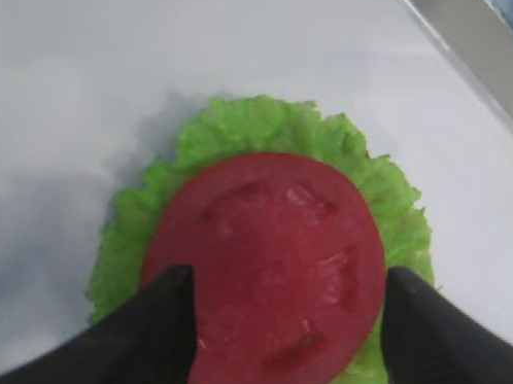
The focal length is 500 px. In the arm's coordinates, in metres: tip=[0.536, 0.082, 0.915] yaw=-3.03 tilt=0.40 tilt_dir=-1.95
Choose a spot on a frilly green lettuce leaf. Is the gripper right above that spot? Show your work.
Frilly green lettuce leaf: at (230, 129)
Going straight down, the gripper lands at: (267, 276)
Gap right in the image ≈ -0.011 m
Gap up in the image ≈ 0.047 m
Image right, in the arm's axes = (cos(yaw), sin(yaw)) = (cos(-3.03), sin(-3.03)) = (-0.994, -0.111)
Image up, in the arm's axes = (-sin(yaw), cos(yaw)) = (0.111, -0.994)
Move = gap right · image right + gap up · image up = -0.011 · (-0.994, -0.111) + 0.047 · (0.111, -0.994) = (0.016, -0.045) m
New position = tip + move = (0.536, 0.082) + (0.016, -0.045) = (0.552, 0.037) m
Length of the move = √(0.016² + (-0.045)²) = 0.048 m
Lined up (within 0.02 m)? 0.048 ≥ 0.02, so no
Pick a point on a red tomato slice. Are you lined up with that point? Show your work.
Red tomato slice: at (277, 234)
Going straight down, the gripper lands at: (267, 276)
Gap right in the image ≈ 0.004 m
Gap up in the image ≈ 0.014 m
Image right, in the arm's axes = (cos(yaw), sin(yaw)) = (cos(-3.03), sin(-3.03)) = (-0.994, -0.111)
Image up, in the arm's axes = (-sin(yaw), cos(yaw)) = (0.111, -0.994)
Move = gap right · image right + gap up · image up = 0.004 · (-0.994, -0.111) + 0.014 · (0.111, -0.994) = (-0.002, -0.014) m
New position = tip + move = (0.536, 0.082) + (-0.002, -0.014) = (0.534, 0.068) m
Length of the move = √((-0.002)² + (-0.014)²) = 0.014 m
Lined up (within 0.02 m)? 0.014 < 0.02, so yes
